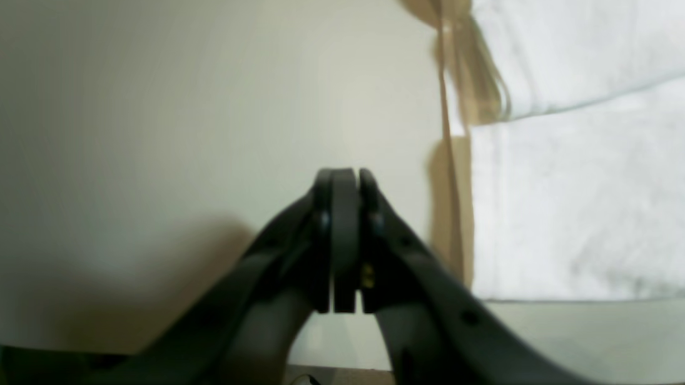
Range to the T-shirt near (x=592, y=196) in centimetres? It's 16.0 cm away.
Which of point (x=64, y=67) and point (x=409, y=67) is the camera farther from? Farther: point (x=64, y=67)
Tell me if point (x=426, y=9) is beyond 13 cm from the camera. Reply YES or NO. YES
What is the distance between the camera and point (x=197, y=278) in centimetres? Roughly 21.9 cm from the viewpoint.
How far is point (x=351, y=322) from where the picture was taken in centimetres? It's 18.8 cm away.
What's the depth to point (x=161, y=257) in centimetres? The depth is 22.8 cm.
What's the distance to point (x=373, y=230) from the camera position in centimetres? 9.2 cm, roughly.
